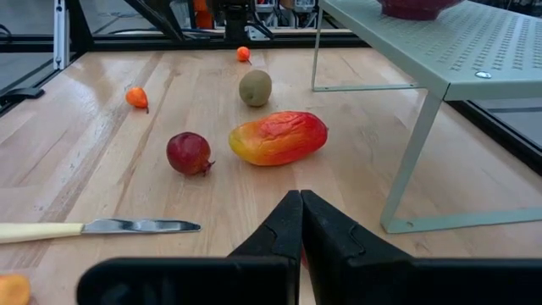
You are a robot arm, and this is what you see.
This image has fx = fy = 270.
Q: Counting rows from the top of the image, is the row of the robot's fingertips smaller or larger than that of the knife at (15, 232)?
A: Smaller
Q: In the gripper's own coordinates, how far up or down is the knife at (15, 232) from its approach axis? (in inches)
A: Down 3.9 in
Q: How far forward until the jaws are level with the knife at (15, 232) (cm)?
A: 10.8 cm
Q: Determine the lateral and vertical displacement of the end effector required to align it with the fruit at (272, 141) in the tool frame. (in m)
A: Left 0.012 m / down 0.042 m
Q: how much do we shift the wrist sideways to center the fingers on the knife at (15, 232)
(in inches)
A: Left 9.6 in
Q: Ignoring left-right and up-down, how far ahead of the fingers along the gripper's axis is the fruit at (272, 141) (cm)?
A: 20.3 cm
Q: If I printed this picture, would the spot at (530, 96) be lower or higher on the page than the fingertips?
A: Higher
